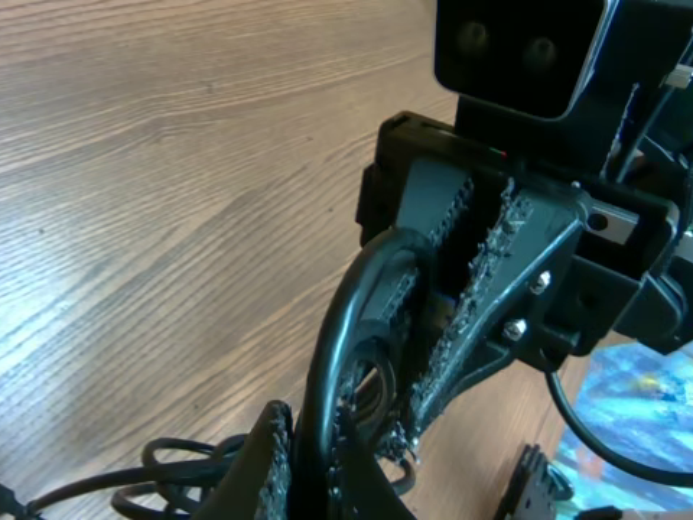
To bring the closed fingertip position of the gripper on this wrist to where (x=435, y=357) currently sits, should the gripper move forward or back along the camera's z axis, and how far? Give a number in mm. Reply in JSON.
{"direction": "forward", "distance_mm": 29}

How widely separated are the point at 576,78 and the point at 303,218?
42.0 centimetres

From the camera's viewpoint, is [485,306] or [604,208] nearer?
[485,306]

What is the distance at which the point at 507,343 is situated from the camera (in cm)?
15.6

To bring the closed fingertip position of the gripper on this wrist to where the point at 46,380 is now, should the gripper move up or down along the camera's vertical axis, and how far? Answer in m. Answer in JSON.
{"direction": "down", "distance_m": 0.052}

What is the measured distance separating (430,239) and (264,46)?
51.9cm

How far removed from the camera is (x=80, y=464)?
1.042 feet

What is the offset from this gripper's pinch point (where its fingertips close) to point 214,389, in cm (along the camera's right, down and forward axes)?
(-10.7, 7.8, 30.5)

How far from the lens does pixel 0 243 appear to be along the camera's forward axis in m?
0.324

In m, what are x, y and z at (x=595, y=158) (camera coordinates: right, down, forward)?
(0.076, -0.031, 0.148)

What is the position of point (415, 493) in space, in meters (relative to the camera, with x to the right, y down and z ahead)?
(0.075, 0.256, 0.518)

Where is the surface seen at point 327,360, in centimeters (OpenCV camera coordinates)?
(-0.4, 1.8, 8.3)

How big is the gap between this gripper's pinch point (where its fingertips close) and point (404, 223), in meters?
0.071

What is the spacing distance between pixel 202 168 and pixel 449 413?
0.414 metres

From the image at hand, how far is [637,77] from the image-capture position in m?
0.123

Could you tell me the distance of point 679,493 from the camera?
102.6 cm

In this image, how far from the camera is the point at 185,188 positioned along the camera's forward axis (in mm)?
440

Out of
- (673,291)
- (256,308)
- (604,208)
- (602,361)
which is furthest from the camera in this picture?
(602,361)

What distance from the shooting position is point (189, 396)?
385 millimetres

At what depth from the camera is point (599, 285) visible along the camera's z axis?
0.517 ft

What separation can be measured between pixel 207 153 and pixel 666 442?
1.084 m

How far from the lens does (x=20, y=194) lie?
0.343 m

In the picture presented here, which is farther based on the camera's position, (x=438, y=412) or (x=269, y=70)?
(x=269, y=70)

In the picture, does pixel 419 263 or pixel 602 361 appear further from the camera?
pixel 602 361

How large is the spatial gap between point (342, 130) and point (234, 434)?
0.401 m

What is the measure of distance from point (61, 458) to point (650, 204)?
0.367m

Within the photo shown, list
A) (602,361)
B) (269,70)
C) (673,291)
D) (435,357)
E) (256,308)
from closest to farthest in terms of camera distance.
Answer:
1. (435,357)
2. (673,291)
3. (256,308)
4. (269,70)
5. (602,361)
